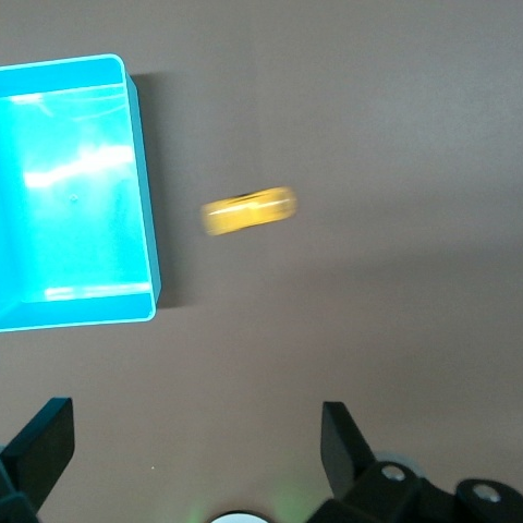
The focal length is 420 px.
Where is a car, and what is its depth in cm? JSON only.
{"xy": [229, 215], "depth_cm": 60.8}
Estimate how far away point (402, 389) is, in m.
0.658
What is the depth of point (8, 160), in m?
0.602
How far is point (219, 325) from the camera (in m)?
0.644
